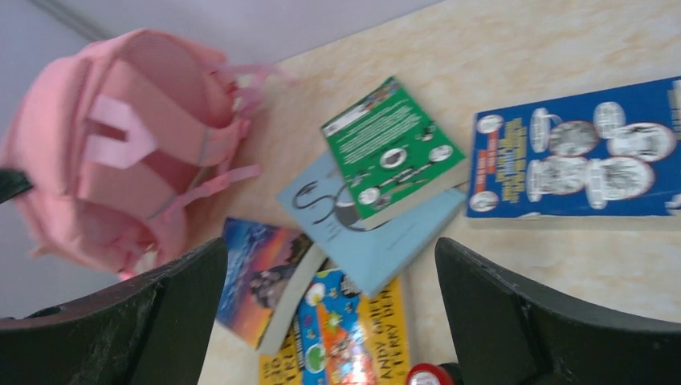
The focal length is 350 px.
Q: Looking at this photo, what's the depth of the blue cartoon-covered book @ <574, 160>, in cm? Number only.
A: 30.5
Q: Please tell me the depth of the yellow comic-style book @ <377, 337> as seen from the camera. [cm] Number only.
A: 34.7
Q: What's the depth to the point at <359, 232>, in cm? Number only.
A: 39.7
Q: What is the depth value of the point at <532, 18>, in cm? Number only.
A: 42.1
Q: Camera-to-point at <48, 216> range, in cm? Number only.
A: 36.3
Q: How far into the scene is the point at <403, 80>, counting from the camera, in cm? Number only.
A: 50.6
